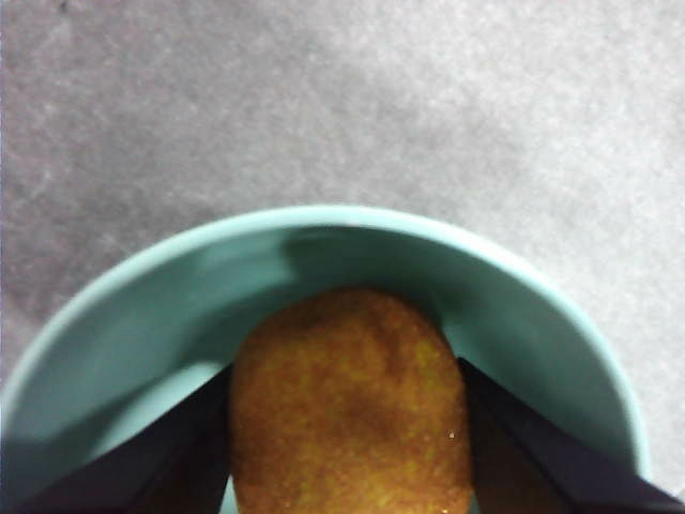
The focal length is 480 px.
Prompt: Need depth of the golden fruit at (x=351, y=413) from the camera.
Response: About 8.9 centimetres.

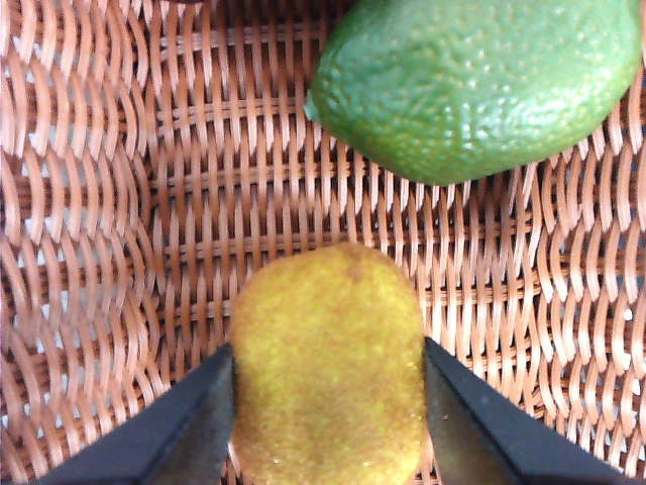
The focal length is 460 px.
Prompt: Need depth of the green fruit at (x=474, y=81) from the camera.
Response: About 10.3 centimetres.

